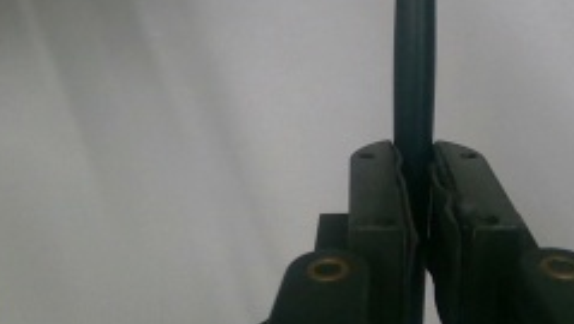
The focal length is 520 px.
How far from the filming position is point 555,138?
0.660 feet

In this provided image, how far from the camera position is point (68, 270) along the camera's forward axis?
22.2 centimetres

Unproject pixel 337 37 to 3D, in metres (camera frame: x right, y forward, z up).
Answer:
(0.023, 0.228, 0.055)

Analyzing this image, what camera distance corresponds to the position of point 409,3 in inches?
3.10

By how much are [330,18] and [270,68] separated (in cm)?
3.5

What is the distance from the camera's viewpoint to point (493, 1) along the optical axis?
22.0 cm

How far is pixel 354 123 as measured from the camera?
0.217m

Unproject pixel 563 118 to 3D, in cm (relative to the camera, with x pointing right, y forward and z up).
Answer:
(11.5, 20.2, 1.8)

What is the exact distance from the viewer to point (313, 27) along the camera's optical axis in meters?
0.231

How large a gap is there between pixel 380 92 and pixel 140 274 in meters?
0.121

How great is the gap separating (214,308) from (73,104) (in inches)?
4.26

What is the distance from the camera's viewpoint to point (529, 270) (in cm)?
6.3

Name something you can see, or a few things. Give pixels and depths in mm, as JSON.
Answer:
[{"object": "pen", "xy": [414, 8], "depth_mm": 79}]

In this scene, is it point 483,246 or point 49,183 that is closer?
point 483,246

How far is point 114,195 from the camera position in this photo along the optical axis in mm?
227

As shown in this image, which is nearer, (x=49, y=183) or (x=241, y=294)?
(x=241, y=294)

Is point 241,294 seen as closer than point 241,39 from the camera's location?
Yes

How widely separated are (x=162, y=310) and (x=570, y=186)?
0.168 metres
